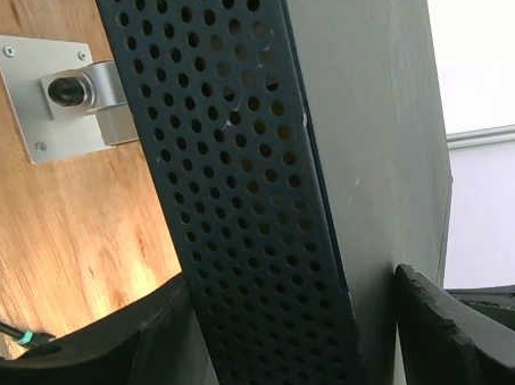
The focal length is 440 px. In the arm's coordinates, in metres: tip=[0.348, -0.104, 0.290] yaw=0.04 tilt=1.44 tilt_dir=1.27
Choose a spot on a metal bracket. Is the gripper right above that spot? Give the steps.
Metal bracket: pixel (61, 126)
Where the gripper would land: (306, 276)
Error right in the image ≈ 0.098 m, after correcting for the viewing angle (in raw pixels, the point is left of the landing spot)
Error up in the image ≈ 0.170 m
Image right, in the arm's axes = (cos(yaw), sin(yaw)) = (cos(0.04), sin(0.04)) = (0.999, 0.040)
Image up, in the arm's axes = (-sin(yaw), cos(yaw)) = (-0.040, 0.999)
Move = error right · image right + error up · image up = 0.098 · (0.999, 0.040) + 0.170 · (-0.040, 0.999) = (0.091, 0.174) m
Goal = tip + move = (0.348, -0.104) + (0.091, 0.174) = (0.439, 0.070) m
Distance to move = √(0.091² + 0.174²) = 0.196 m
Lined up (within 0.02 m)? 0.196 ≥ 0.02, so no
